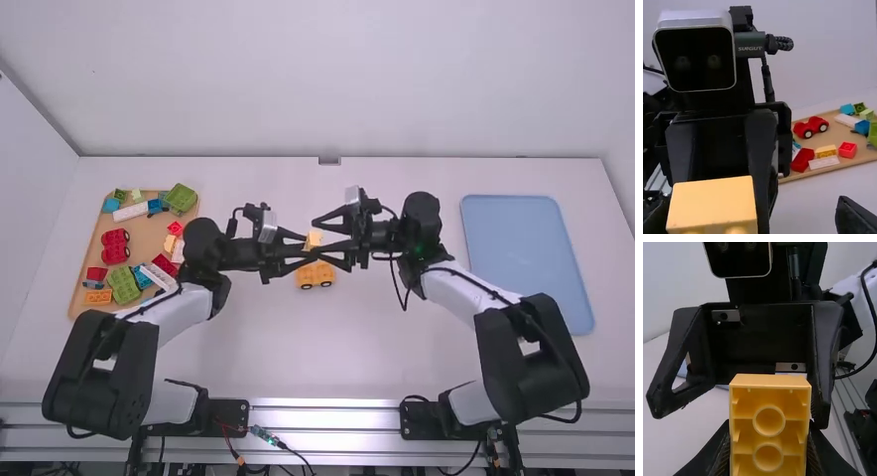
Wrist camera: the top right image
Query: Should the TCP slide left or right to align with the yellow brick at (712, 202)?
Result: For the yellow brick at (712, 202), it's left.
